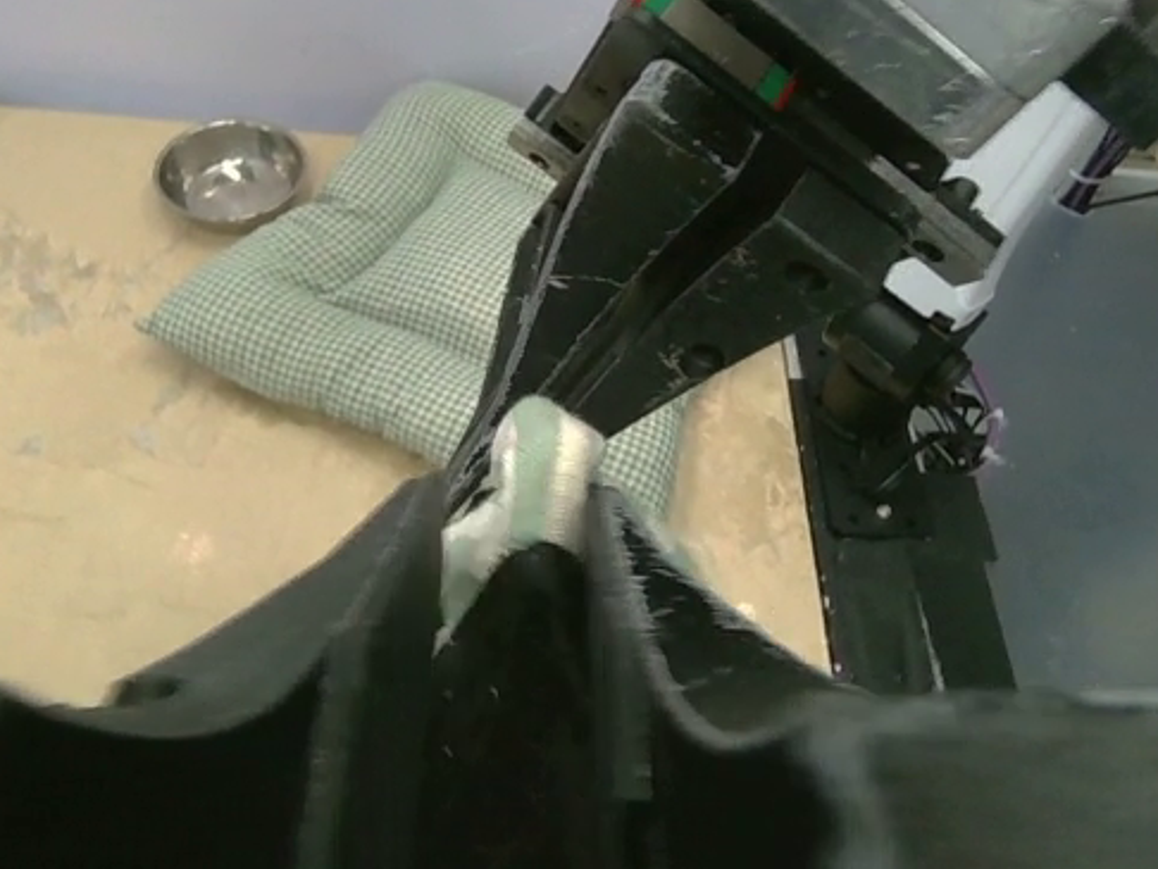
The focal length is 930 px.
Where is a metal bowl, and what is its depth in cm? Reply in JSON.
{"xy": [229, 174], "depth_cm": 76.6}
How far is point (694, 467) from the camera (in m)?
0.646
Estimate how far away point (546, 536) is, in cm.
11.8
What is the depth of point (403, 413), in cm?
59.8
